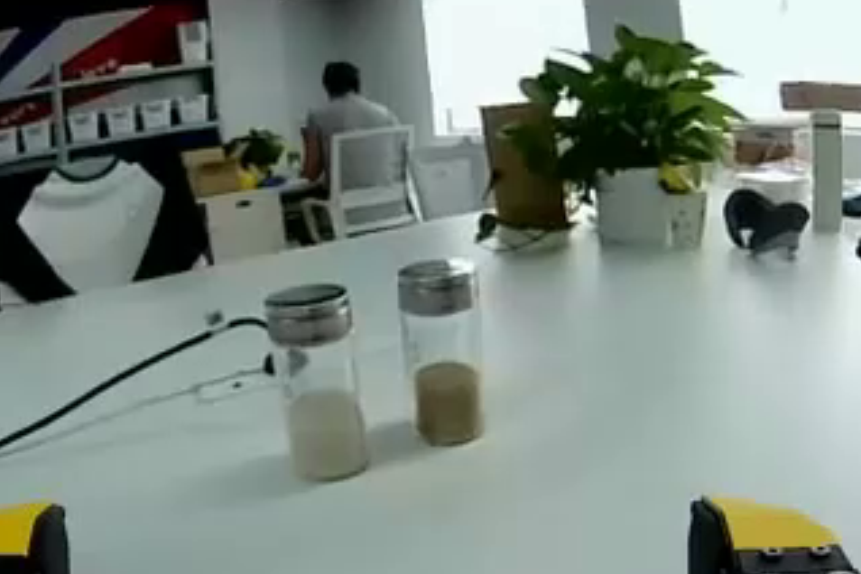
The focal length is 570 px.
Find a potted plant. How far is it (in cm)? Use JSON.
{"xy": [637, 131], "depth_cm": 83.6}
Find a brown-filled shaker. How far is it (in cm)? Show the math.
Pixel: (442, 350)
Opposite edges: (403, 354), (481, 349)
Size in pixels = √((481 − 403)² + (354 − 349)²) = 78 px
Actual size ≈ 5.4 cm
Depth = focal length × actual size ÷ size in pixels = 570 × 5.4 ÷ 78 = 39.5 cm
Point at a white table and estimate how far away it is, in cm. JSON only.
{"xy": [583, 510], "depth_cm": 29.4}
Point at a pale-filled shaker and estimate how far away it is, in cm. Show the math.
Pixel: (315, 385)
Opposite edges: (282, 386), (357, 377)
Size in pixels = √((357 − 282)² + (386 − 377)²) = 76 px
Actual size ≈ 4.7 cm
Depth = focal length × actual size ÷ size in pixels = 570 × 4.7 ÷ 76 = 35.2 cm
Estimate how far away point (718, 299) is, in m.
0.60
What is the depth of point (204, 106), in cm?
474.4
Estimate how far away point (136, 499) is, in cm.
34.2
